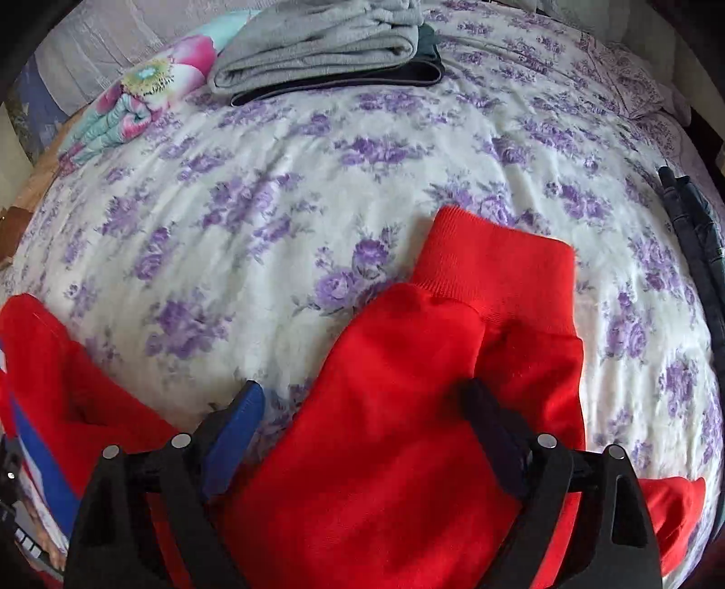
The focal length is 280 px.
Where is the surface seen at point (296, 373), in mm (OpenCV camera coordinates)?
(-28, 26, 110)

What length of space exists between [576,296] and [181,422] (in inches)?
8.43

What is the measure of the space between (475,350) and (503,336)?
0.016m

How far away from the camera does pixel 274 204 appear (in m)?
0.153

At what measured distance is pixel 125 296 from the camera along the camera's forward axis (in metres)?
0.141

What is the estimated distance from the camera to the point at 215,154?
0.647ft

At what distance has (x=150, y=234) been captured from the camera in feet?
0.532

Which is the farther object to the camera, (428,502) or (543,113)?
(543,113)

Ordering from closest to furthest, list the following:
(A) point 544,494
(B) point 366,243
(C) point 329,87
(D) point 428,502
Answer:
(A) point 544,494 → (D) point 428,502 → (B) point 366,243 → (C) point 329,87

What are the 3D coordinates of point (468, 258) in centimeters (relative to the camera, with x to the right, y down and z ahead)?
(4.6, -2.3, 11.7)

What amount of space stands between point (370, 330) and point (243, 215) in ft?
0.363

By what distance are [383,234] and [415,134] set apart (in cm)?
10.3

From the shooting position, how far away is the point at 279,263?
133 mm

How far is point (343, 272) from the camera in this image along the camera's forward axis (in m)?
0.127

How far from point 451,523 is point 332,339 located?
0.090 meters

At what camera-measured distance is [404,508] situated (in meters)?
0.084

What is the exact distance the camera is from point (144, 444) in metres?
0.088

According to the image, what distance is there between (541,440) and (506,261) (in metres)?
0.081

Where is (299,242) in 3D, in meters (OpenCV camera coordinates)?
(-0.033, -0.034, 0.137)

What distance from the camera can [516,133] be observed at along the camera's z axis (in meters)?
0.183

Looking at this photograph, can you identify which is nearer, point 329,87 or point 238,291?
point 238,291

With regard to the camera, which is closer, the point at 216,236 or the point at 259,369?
the point at 259,369

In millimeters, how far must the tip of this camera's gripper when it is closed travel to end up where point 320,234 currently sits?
79

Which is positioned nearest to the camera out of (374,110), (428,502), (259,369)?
(428,502)

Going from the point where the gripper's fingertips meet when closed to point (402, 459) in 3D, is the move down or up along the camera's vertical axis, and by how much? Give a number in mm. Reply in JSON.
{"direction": "down", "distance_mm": 19}

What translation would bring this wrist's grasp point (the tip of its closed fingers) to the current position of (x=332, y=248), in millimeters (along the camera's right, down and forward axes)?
(-17, -66, 4)

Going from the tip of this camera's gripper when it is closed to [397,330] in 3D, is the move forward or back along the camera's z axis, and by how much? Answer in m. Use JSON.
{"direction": "back", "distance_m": 0.021}
